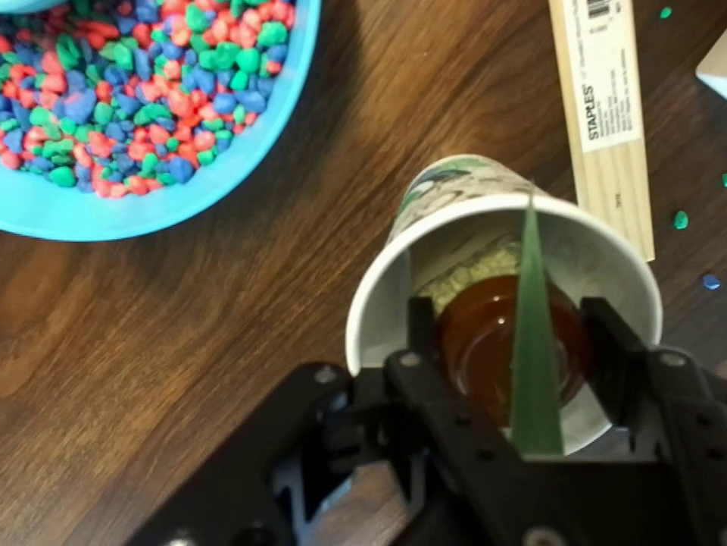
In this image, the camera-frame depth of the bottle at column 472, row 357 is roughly 0.148 m.
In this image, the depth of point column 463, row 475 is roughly 0.082 m.
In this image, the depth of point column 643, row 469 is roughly 0.091 m.
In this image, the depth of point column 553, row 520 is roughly 0.071 m.
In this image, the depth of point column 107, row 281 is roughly 0.279 m.
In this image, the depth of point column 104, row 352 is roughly 0.297 m.
